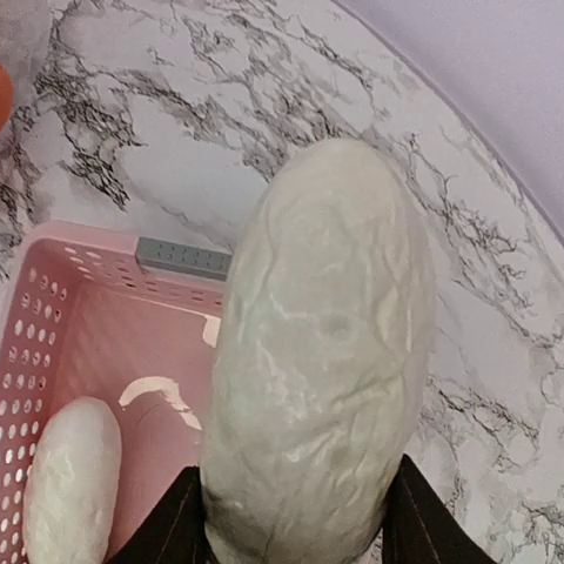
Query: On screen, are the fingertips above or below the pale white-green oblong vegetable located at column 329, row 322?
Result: The fingertips appear below the pale white-green oblong vegetable located at column 329, row 322 in the photo.
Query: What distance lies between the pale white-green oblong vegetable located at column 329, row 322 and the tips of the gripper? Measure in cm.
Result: Distance from the fingertips to the pale white-green oblong vegetable located at column 329, row 322: 4.7 cm.
